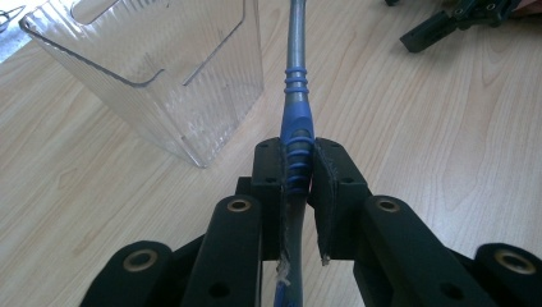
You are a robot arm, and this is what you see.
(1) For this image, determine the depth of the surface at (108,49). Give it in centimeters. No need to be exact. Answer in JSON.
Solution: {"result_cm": 20}
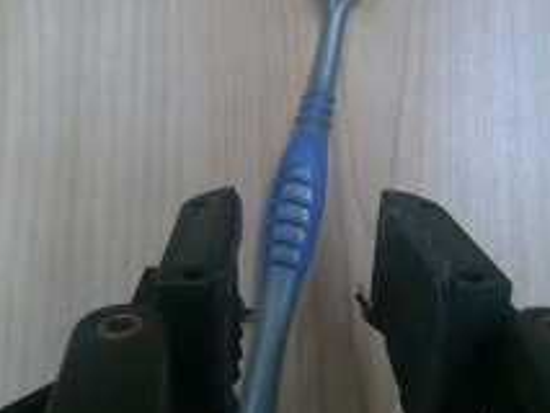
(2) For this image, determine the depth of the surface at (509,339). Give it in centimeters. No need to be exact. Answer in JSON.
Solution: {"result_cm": 7}
